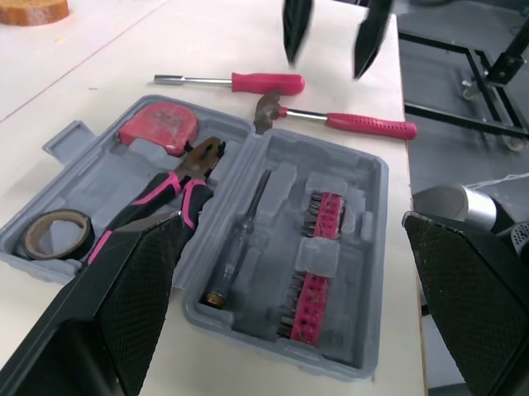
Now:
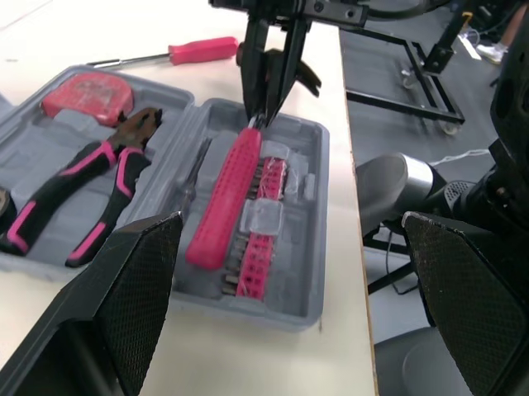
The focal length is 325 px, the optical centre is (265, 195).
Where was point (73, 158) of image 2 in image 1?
[145, 188]
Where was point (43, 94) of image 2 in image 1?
[120, 124]
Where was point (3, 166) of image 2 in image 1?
[85, 193]
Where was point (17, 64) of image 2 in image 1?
[98, 92]
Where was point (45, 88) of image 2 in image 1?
[122, 118]
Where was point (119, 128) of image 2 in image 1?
[185, 158]
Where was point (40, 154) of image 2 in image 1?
[116, 182]
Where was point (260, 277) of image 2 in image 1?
[315, 321]
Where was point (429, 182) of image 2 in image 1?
[492, 216]
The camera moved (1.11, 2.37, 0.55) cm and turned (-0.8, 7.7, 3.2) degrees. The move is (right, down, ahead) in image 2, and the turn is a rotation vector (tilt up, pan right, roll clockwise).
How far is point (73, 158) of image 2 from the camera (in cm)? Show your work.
Same point in image 1: (145, 188)
Lens distortion: small
Corrected for the turn = (145, 188) rotated by (0.8, -7.7, -3.2) degrees = (92, 191)
Disparity in y = 191 - 158 = 33 px
Pixels from centre = 191 - 195 = -4 px
Depth = (focal length * move down - pixels from centre * move ahead) / disparity = (325 * 2.37 - (-4) * 0.55) / 33 = (770.25 - (-2.2)) / 33 = 772.45 / 33 = 23.4 cm
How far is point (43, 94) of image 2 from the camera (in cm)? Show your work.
Same point in image 1: (120, 124)
Lens distortion: small
Corrected for the turn = (120, 124) rotated by (0.8, -7.7, -3.2) degrees = (59, 124)
Disparity in y = 124 - 94 = 30 px
Pixels from centre = 124 - 195 = -71 px
Depth = (focal length * move down - pixels from centre * move ahead) / disparity = (325 * 2.37 - (-71) * 0.55) / 30 = (770.25 - (-39.05)) / 30 = 809.3 / 30 = 27.0 cm
